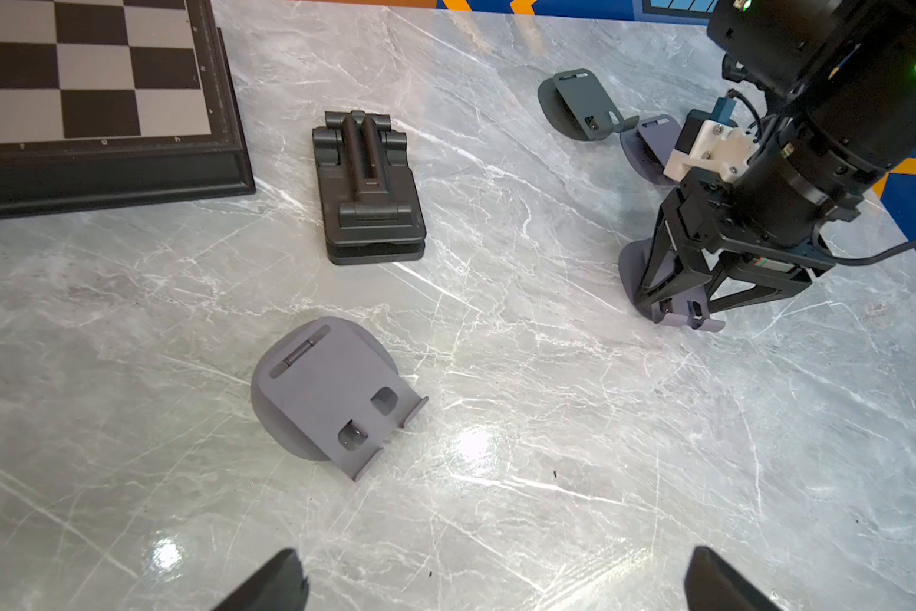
- how long the black stand at pixel (369, 187) is?
Options: 191 millimetres | 39 millimetres | 66 millimetres | 113 millimetres
- 113 millimetres
- Can you see whether the chessboard or the grey stand at pixel (648, 144) is farther from the camera?
Options: the chessboard | the grey stand
- the grey stand
- Depth comparison between the dark stand at pixel (581, 104) and the black stand at pixel (369, 187): which is farther?
Options: the black stand | the dark stand
- the dark stand
